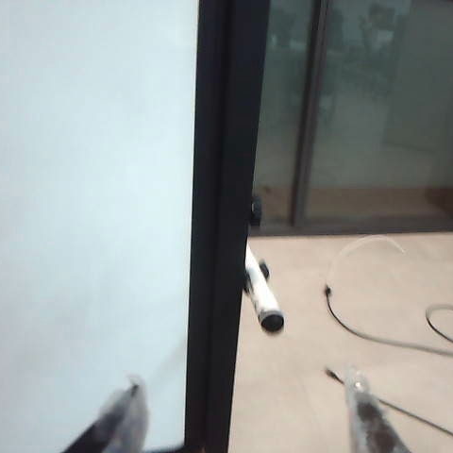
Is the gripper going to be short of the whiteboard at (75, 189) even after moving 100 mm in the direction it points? Yes
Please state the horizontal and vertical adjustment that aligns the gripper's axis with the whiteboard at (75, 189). Left: 120 mm and down: 34 mm
